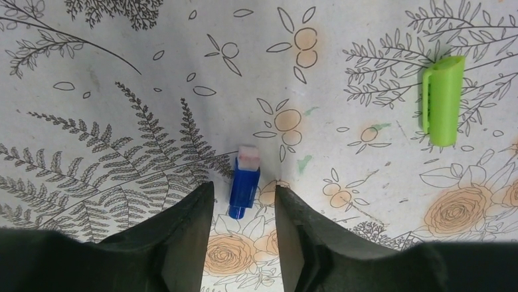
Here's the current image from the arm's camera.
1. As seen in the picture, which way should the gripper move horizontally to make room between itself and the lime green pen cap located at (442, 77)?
Left
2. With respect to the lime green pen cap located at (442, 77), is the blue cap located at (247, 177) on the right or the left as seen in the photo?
Left
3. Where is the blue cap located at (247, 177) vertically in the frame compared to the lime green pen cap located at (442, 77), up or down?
Down
